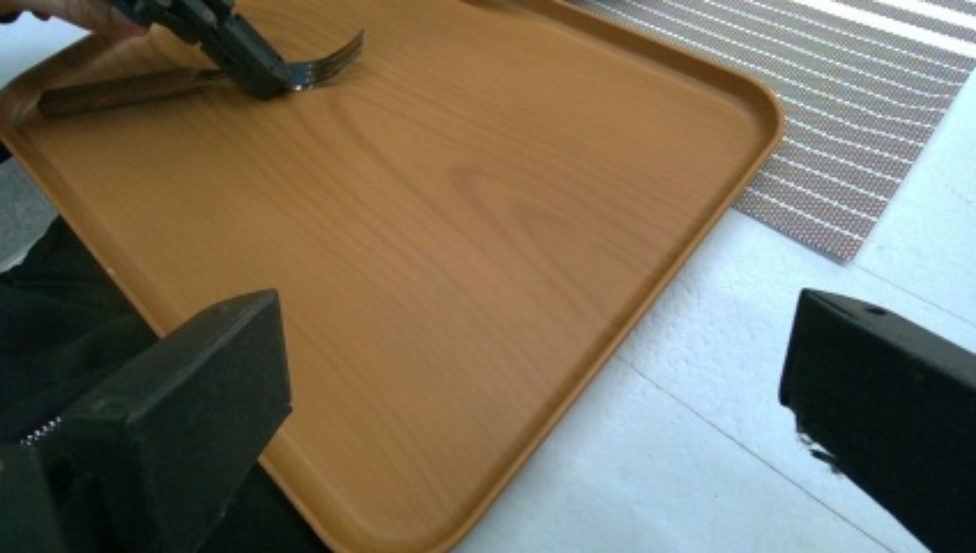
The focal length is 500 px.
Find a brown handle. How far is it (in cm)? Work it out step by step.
Location: (79, 97)
Edges: (37, 106), (198, 78)
Apparent size = sqrt((198 - 37)^2 + (106 - 78)^2) = 163 px
Physical size: about 9.6 cm
Depth = focal length * physical size / apparent size = 500 * 9.6 / 163 = 29.4 cm
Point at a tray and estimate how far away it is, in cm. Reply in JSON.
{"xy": [468, 201], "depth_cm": 23.2}
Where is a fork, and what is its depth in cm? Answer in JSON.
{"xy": [159, 86], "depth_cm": 29.6}
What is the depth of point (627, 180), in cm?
22.8
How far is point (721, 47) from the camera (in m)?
0.27
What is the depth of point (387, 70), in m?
0.28
